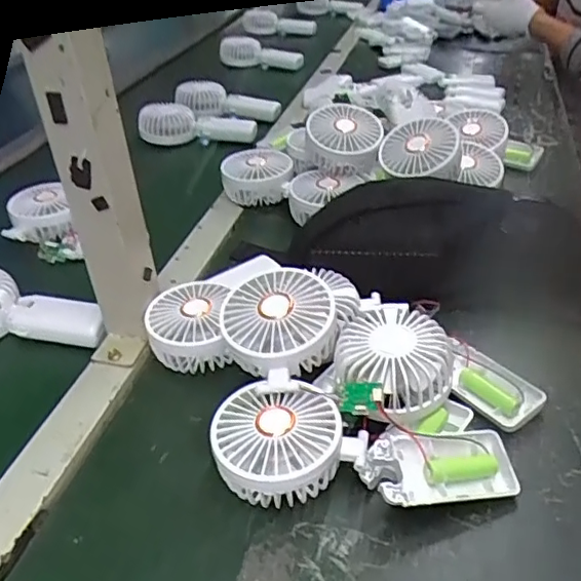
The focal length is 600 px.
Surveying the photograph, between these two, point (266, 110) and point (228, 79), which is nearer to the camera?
point (266, 110)

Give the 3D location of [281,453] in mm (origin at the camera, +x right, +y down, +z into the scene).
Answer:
(-6, 107, 390)

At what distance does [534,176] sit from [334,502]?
1.765 ft

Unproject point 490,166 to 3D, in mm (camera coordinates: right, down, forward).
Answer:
(228, -141, 678)

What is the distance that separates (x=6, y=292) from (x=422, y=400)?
0.395 m

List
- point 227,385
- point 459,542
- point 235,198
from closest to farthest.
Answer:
1. point 459,542
2. point 227,385
3. point 235,198

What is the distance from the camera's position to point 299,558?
0.368 m

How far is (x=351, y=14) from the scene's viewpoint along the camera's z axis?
4.787ft

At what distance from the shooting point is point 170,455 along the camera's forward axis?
0.440m

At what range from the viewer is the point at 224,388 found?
1.595 feet

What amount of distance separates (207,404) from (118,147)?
0.694ft

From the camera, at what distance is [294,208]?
0.674 metres

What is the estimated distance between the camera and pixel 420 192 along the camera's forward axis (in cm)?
56.2

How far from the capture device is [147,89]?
1.298 meters

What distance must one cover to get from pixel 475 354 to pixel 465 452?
104mm

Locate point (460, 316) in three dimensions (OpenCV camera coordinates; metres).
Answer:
(0.152, 0.023, 0.534)

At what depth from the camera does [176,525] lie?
393 millimetres

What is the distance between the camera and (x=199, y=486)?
415 millimetres

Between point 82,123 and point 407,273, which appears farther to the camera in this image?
point 407,273

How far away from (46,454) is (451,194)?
410mm

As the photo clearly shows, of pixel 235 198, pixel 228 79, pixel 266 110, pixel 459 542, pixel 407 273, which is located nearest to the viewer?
pixel 459 542

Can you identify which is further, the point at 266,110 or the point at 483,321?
the point at 266,110

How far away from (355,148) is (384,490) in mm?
411
